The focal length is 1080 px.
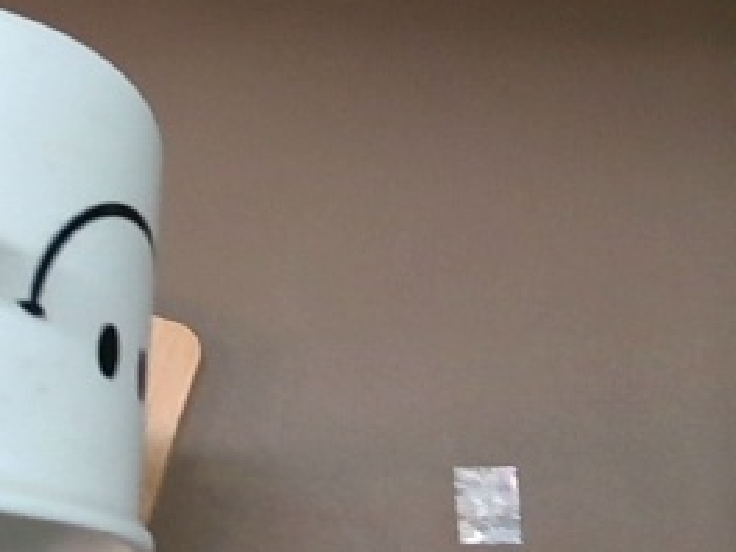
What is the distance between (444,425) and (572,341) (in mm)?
66

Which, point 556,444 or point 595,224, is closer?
point 556,444

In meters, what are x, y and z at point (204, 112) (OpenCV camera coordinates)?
(-0.075, -0.075, 0.489)

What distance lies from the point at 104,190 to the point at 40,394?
0.040 m

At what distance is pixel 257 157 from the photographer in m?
0.484

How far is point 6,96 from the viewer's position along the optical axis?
0.568 feet

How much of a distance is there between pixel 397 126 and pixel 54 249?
0.335m

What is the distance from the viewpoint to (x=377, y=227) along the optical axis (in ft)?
1.569

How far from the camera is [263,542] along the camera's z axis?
1.414 feet

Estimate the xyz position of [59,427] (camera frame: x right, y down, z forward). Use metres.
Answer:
(-0.048, 0.024, 0.165)

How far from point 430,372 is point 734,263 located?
0.141 m

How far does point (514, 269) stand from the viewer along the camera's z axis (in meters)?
0.477

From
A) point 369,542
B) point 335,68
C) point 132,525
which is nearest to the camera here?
point 132,525

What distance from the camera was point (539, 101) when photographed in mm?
505

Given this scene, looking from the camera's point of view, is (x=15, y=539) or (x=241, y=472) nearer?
(x=15, y=539)

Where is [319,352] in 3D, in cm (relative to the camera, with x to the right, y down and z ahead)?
(-2.1, 3.1, 45.8)

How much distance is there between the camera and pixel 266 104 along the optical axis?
0.493m

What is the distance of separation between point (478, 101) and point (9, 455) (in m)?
0.376

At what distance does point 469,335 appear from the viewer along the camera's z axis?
1.528 feet

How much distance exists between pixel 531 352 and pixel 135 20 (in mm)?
237

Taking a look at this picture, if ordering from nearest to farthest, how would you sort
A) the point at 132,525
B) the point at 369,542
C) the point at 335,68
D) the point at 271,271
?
1. the point at 132,525
2. the point at 369,542
3. the point at 271,271
4. the point at 335,68

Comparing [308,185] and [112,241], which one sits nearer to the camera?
[112,241]

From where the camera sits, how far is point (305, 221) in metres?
0.476
